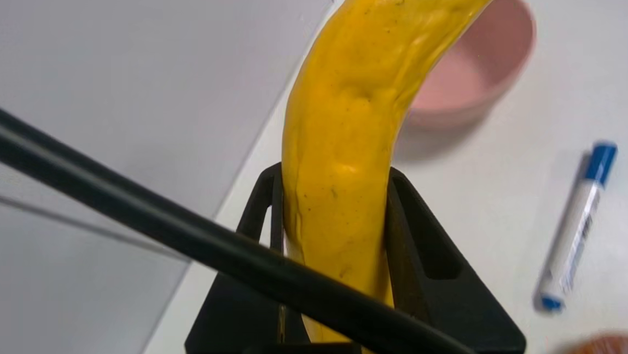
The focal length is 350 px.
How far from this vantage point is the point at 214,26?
0.363 meters

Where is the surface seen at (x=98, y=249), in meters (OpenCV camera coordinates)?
(-0.205, 0.069, 0.324)

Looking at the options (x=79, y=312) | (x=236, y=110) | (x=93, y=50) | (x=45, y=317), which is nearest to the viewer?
(x=93, y=50)

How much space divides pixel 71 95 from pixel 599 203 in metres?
0.438

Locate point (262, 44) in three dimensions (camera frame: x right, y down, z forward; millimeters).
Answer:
(-63, -160, 428)

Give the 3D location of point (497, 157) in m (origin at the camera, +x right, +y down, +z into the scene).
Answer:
(0.173, -0.018, 0.338)

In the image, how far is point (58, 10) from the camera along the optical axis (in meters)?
0.253

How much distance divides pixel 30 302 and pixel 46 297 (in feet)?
0.038

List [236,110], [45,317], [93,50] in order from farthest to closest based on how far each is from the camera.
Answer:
[236,110] → [45,317] → [93,50]

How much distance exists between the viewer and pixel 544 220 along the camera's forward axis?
11.93 inches

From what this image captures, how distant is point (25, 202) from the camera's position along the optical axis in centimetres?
26.6

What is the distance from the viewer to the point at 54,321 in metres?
0.310

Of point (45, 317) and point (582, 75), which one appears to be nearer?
point (45, 317)

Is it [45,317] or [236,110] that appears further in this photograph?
[236,110]

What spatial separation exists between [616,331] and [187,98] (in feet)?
1.355

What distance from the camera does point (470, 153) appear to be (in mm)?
350

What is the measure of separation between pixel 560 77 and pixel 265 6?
319 mm

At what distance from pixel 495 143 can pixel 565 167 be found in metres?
0.061

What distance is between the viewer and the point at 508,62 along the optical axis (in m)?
0.335

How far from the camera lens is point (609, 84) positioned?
0.328 m

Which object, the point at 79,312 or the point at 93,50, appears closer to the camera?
the point at 93,50

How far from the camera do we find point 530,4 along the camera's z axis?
0.392m

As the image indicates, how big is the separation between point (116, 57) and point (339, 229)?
270 mm
